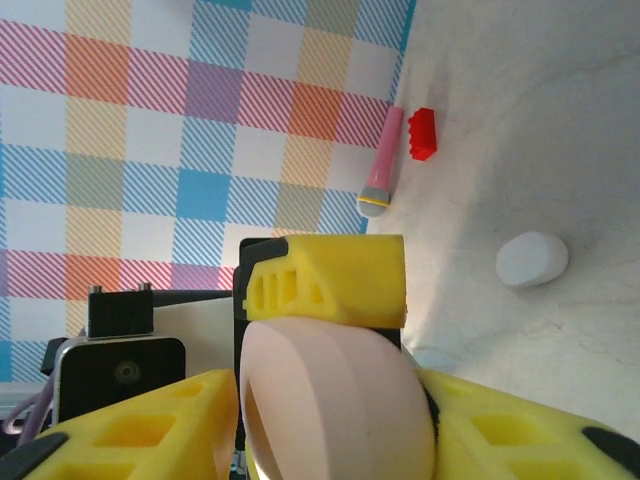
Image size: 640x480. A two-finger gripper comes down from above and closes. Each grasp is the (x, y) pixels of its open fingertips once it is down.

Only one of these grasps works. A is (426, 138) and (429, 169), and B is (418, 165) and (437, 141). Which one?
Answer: B

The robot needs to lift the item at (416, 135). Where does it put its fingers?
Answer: [[421, 165], [427, 105]]

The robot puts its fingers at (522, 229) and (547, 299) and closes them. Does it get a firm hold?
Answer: Yes

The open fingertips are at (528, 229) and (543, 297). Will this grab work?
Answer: Yes

